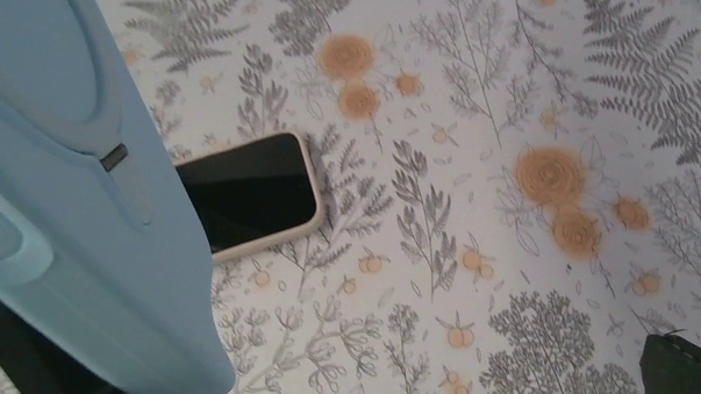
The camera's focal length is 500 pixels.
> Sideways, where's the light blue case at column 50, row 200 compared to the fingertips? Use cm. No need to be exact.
Left by 5 cm
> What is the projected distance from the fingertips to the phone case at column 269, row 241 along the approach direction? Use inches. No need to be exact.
8 in
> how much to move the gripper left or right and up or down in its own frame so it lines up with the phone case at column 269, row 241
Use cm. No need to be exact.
Left by 9 cm, then down by 9 cm
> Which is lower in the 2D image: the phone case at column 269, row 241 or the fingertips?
The fingertips
